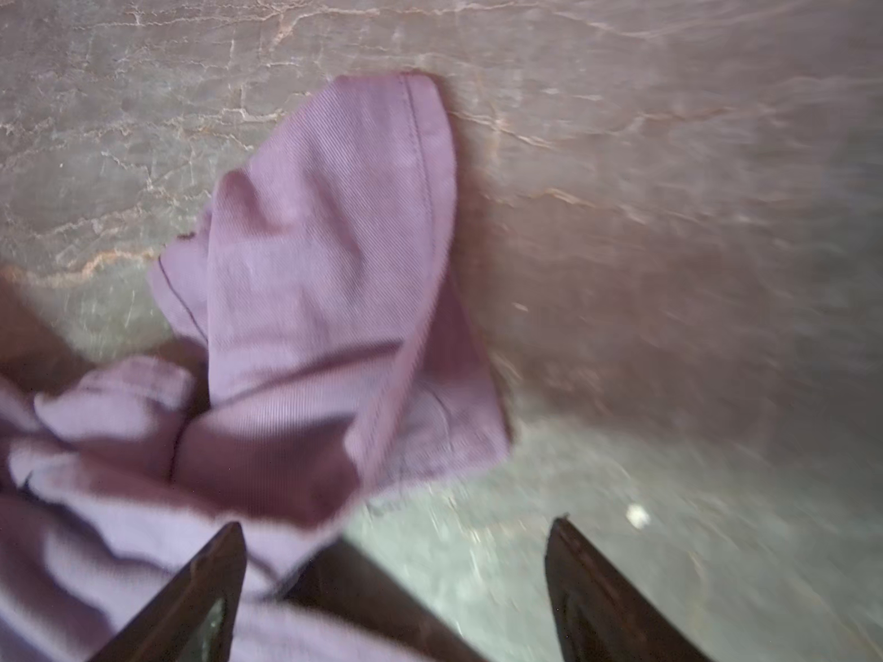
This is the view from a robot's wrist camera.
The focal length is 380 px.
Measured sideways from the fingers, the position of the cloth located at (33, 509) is 18.2 centimetres left.
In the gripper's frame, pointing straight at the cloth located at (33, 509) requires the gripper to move down.
